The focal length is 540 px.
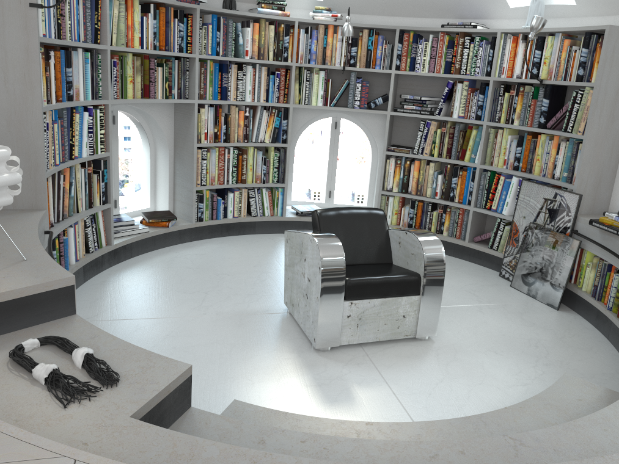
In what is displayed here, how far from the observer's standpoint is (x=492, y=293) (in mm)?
4295

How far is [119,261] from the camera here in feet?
14.2

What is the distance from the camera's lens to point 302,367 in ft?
9.90

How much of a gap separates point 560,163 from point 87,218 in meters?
3.62

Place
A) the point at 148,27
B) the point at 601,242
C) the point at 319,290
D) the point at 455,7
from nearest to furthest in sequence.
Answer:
the point at 319,290
the point at 601,242
the point at 148,27
the point at 455,7

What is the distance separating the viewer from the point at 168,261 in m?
4.47

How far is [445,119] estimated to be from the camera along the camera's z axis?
492cm

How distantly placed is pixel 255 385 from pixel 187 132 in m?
2.72

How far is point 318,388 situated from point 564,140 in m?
2.82

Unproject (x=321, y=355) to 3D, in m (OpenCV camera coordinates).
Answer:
(0.07, 0.72, 3.17)

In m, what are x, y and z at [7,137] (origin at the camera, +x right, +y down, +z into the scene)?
(-1.68, -0.53, 3.00)

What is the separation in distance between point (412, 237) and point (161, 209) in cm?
274

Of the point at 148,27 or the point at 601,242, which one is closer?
the point at 601,242

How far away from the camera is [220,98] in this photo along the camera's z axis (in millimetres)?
4916

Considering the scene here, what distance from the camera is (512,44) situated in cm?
445

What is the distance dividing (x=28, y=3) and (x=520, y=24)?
12.7ft

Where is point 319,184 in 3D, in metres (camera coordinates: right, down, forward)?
(0.57, -2.78, 31.28)

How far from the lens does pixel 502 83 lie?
4.74 metres

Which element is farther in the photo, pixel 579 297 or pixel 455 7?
pixel 455 7

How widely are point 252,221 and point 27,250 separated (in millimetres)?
2915

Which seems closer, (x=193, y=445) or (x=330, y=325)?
(x=193, y=445)

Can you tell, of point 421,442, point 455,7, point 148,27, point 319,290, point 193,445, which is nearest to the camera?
point 193,445

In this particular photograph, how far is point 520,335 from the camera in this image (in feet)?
11.9
